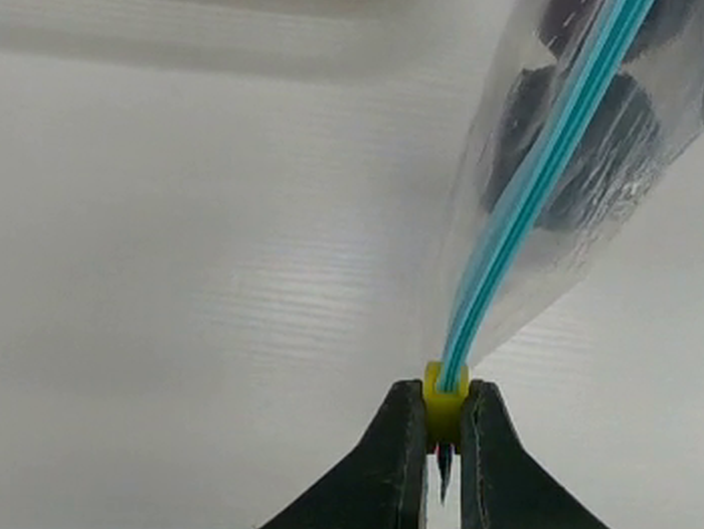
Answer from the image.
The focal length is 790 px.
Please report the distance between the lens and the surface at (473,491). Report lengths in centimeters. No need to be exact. 9 cm
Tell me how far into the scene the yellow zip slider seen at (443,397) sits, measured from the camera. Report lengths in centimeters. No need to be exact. 13 cm
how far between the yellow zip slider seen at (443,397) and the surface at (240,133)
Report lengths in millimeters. 262 mm
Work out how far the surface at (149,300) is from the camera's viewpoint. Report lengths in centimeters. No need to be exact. 34 cm
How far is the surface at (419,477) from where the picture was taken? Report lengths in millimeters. 100 mm
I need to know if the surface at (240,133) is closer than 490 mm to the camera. yep
